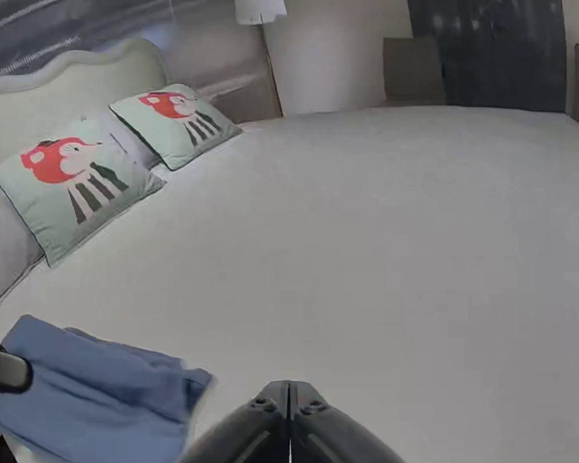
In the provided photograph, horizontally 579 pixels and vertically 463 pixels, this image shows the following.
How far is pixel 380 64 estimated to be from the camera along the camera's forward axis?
7.565 ft

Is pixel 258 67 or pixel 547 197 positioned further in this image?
pixel 258 67

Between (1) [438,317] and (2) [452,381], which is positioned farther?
(1) [438,317]

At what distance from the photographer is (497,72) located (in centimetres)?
195.1

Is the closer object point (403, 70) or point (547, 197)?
point (547, 197)

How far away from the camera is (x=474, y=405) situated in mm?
184

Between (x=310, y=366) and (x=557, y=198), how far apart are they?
1.671ft

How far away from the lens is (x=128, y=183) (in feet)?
2.475

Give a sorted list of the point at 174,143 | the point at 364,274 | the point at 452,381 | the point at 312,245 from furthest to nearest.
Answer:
the point at 174,143 → the point at 312,245 → the point at 364,274 → the point at 452,381

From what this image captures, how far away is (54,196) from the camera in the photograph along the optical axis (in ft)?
2.046

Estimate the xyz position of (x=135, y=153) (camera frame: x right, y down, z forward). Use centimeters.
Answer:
(-59.8, -31.2, 104.9)

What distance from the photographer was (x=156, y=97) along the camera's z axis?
1040mm

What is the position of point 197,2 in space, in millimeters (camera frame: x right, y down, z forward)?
(-673, -1681, 1704)

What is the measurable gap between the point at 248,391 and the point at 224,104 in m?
2.086

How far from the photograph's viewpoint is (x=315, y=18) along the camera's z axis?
2251 mm

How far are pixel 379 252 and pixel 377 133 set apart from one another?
1.895ft

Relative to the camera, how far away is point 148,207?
0.739 metres

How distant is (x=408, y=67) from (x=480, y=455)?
1970mm

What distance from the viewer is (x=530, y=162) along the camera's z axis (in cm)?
51.2

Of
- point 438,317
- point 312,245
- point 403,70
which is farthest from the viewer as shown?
point 403,70

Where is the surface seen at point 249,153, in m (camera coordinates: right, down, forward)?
(-0.128, -0.253, 0.936)

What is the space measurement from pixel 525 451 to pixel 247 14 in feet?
8.052

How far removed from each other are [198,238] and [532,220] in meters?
0.558
